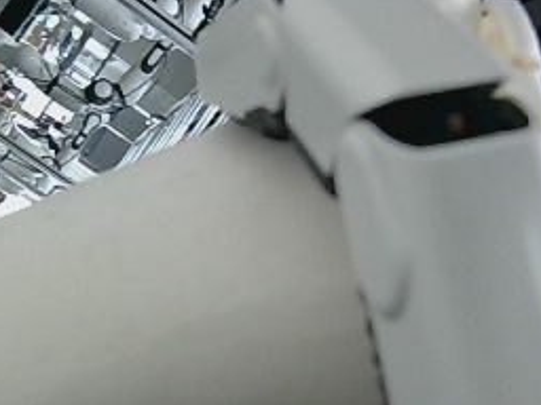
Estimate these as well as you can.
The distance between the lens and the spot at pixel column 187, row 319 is 0.106 m.
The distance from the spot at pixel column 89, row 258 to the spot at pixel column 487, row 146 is 0.050 m.
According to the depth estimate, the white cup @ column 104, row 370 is 0.108 m from the camera.
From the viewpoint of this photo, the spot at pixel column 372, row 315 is 0.092 m away.
